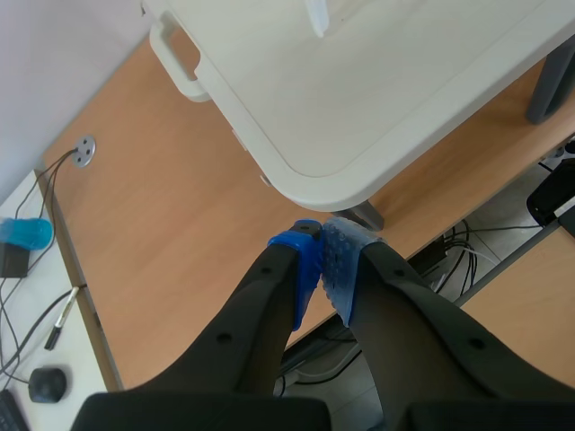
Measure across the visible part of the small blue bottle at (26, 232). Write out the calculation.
Real size: about 6.0 cm
Opposite edges: (26, 219), (26, 248)
Apparent size = 248 - 219 = 29 px
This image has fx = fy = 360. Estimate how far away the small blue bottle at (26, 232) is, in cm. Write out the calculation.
Depth = focal length * real size / apparent size = 360 * 6.0 / 29 = 74.5 cm
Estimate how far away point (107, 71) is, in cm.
78.0
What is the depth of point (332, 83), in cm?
29.6
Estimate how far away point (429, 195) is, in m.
0.458
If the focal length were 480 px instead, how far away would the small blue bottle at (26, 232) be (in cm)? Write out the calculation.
Depth = focal length * real size / apparent size = 480 * 6.0 / 29 = 99.3 cm
